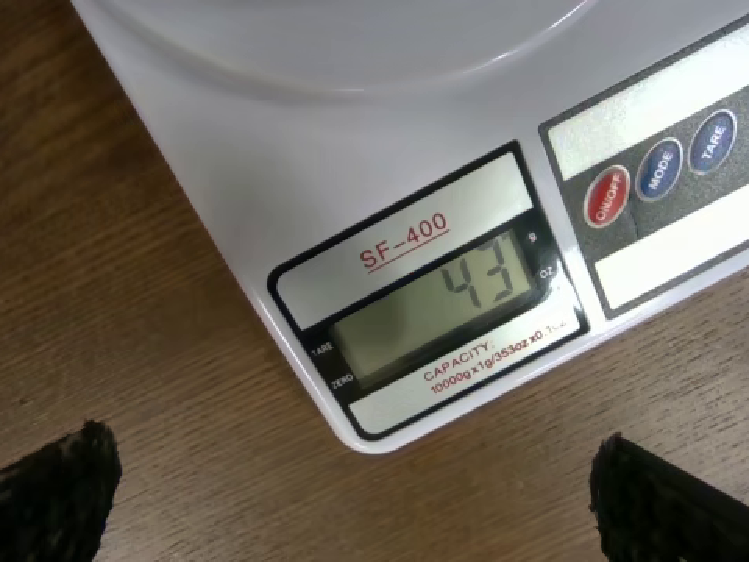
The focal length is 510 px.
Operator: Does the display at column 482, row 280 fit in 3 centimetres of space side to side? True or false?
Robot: true
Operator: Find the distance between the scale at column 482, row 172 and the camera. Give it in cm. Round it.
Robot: The scale at column 482, row 172 sits about 12 centimetres away.
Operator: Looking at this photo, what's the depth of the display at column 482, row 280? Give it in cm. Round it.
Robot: Maybe 13 centimetres.
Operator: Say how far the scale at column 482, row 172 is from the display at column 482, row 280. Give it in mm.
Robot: That's roughly 27 millimetres.
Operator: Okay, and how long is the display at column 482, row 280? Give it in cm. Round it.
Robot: Somewhere around 5 centimetres.
